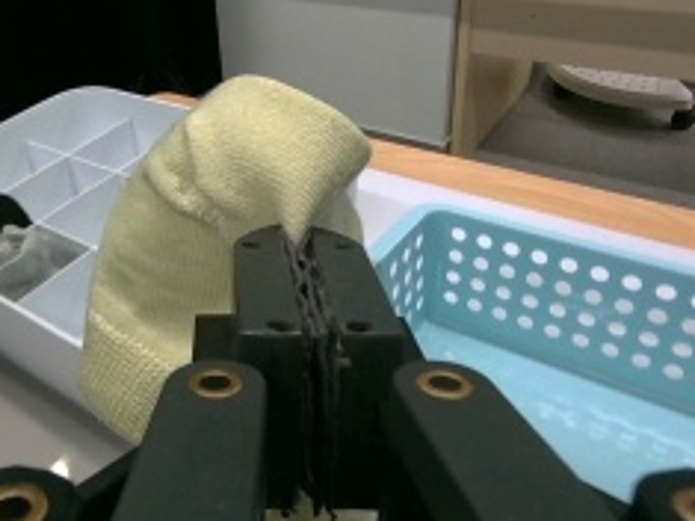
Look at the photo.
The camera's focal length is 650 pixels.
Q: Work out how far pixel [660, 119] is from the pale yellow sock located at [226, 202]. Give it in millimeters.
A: 2030 mm.
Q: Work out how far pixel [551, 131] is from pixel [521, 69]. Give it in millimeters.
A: 241 mm.
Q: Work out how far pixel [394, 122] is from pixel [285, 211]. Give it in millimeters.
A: 1685 mm.
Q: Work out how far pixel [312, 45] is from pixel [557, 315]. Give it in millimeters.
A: 1476 mm.
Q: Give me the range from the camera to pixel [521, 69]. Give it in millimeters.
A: 1989 mm.
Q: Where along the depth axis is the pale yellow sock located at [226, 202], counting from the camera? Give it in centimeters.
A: 11.7 cm.
